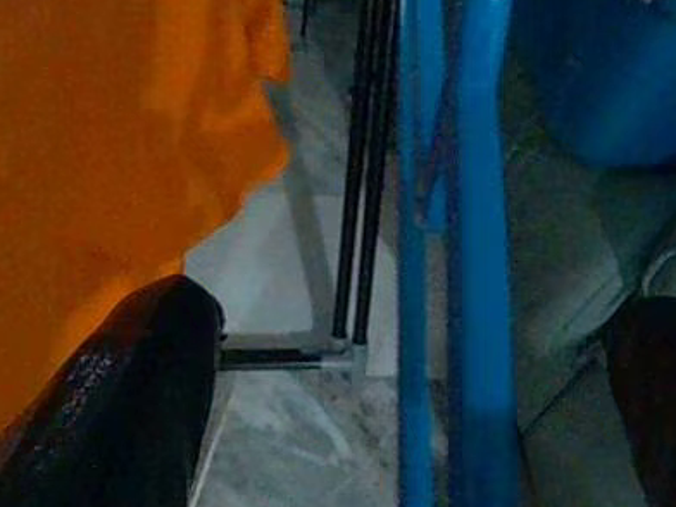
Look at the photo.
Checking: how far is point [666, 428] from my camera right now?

About 8.4cm.

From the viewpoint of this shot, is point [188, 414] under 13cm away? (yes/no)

Yes.

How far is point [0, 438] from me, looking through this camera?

About 6.6cm.

